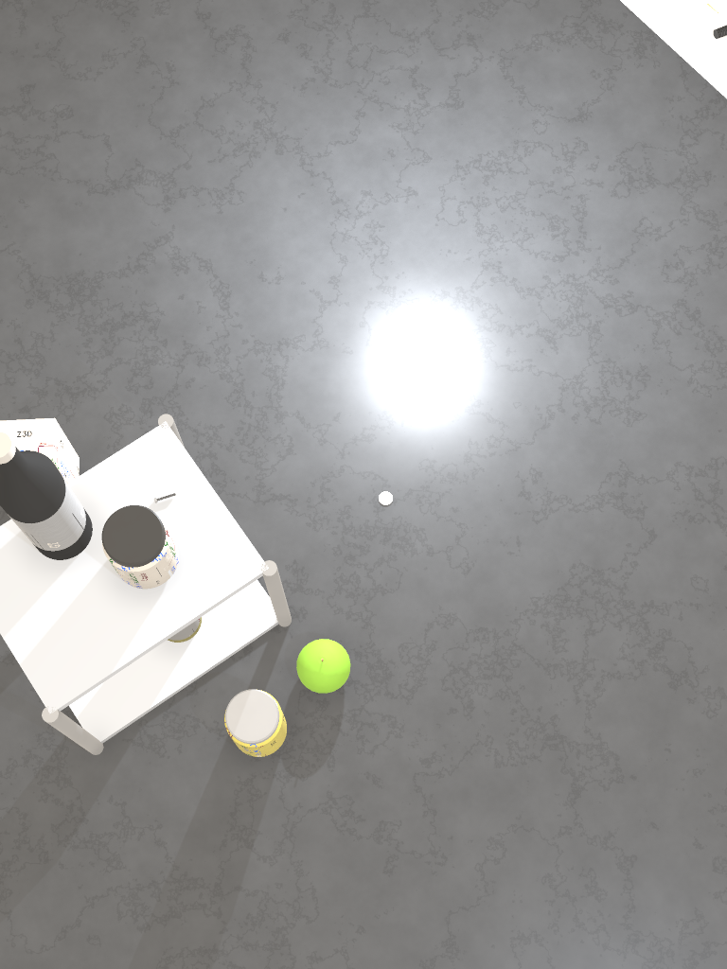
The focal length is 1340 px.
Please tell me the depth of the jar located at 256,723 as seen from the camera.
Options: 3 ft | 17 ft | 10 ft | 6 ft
6 ft
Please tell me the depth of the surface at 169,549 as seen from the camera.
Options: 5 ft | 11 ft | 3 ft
5 ft
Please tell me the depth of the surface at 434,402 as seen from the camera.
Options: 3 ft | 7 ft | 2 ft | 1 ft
7 ft
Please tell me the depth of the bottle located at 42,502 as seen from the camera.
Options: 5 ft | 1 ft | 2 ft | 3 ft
5 ft
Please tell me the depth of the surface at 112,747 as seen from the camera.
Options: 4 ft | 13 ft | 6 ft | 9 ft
6 ft
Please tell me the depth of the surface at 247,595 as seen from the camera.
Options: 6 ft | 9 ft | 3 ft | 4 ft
6 ft
